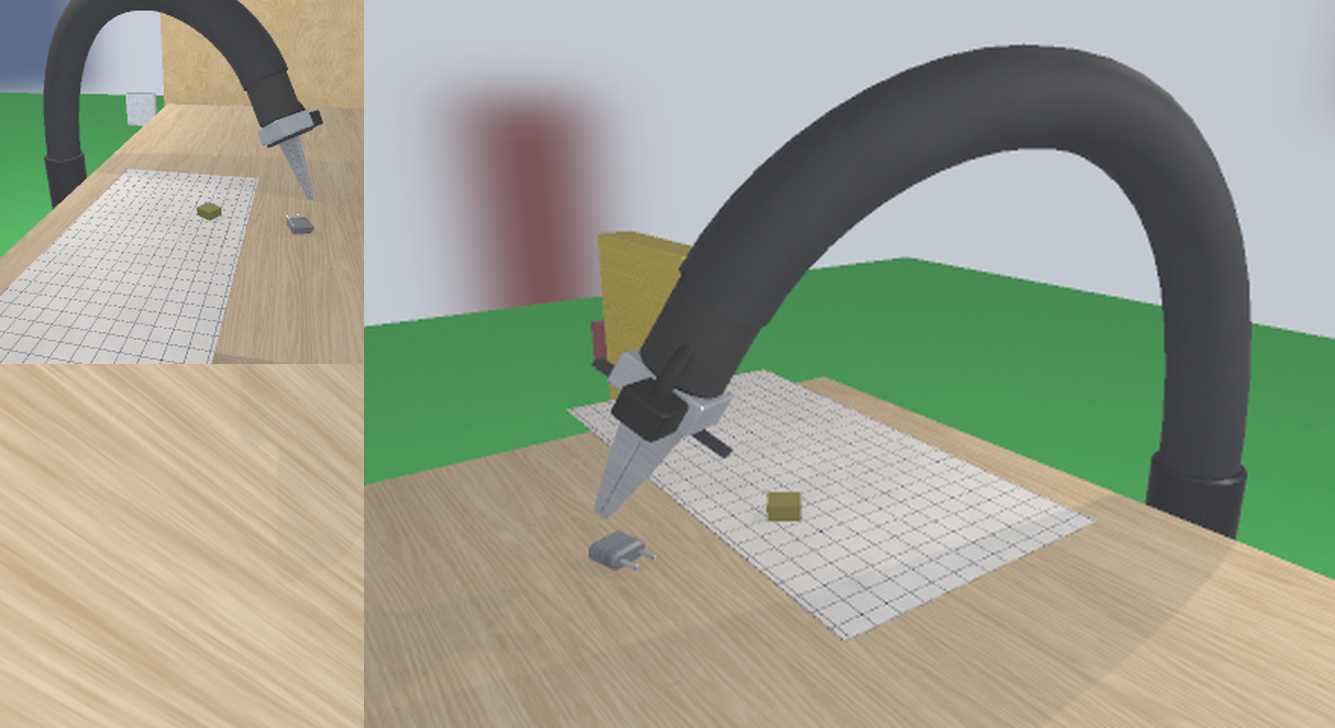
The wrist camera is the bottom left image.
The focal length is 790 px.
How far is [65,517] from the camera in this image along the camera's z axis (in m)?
0.152

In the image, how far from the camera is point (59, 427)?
0.154 meters

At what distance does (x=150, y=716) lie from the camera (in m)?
0.154

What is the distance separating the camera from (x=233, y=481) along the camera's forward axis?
0.171m

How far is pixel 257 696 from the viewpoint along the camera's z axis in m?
0.166

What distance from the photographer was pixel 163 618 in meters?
0.159

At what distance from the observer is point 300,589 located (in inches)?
6.91
